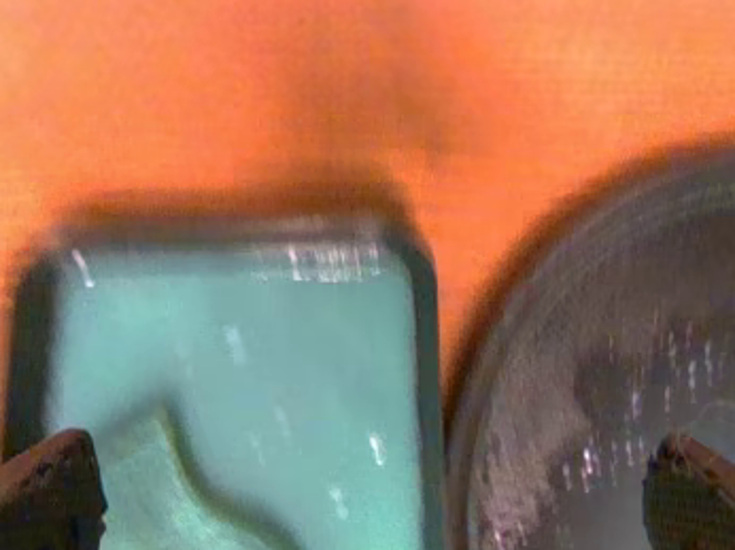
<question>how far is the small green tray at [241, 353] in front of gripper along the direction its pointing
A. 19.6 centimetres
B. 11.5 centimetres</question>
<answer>A</answer>
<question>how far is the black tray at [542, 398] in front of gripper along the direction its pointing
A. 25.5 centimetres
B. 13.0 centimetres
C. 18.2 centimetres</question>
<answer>C</answer>
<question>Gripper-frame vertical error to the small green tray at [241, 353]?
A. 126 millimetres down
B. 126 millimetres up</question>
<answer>A</answer>
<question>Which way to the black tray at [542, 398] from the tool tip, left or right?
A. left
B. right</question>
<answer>B</answer>
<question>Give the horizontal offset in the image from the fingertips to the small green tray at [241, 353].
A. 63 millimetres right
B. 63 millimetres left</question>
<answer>B</answer>
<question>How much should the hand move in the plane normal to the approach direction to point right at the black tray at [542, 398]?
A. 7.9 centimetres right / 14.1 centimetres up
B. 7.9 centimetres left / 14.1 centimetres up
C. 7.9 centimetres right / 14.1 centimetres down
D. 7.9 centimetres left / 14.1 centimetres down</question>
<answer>C</answer>
